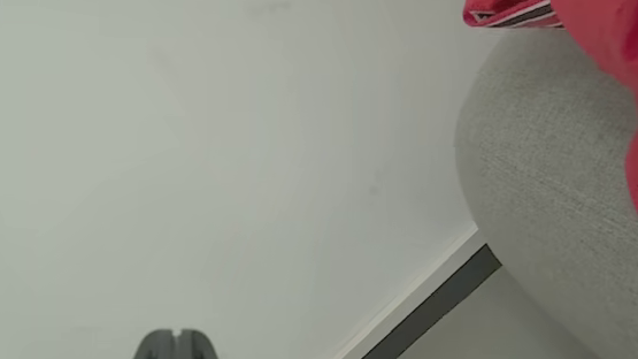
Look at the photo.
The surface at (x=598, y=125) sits 30.7 cm from the camera.
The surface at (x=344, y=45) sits 63.1 cm from the camera.
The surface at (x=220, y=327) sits 69.2 cm from the camera.
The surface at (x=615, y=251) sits 28.3 cm from the camera.
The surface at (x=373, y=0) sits 62.5 cm from the camera.
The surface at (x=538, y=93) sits 35.8 cm from the camera.
